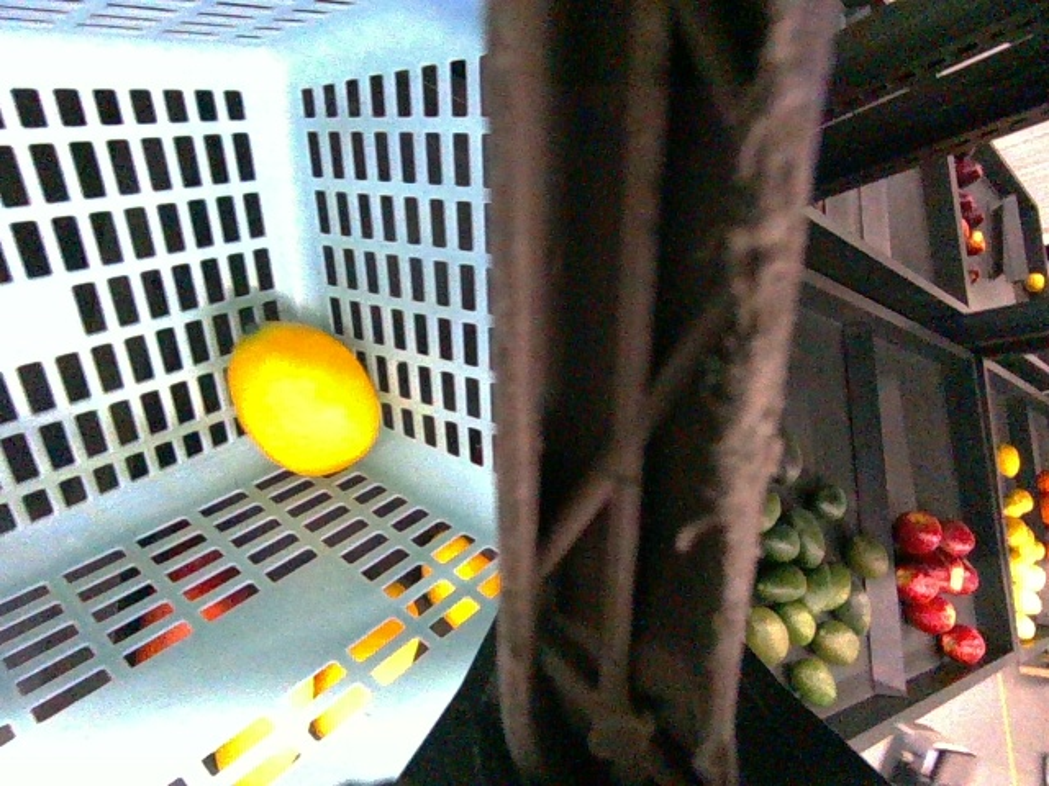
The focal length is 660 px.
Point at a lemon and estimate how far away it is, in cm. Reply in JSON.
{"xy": [304, 397], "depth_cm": 28.4}
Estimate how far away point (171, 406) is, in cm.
28.8
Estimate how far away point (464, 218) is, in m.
0.252
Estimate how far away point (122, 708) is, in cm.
20.7
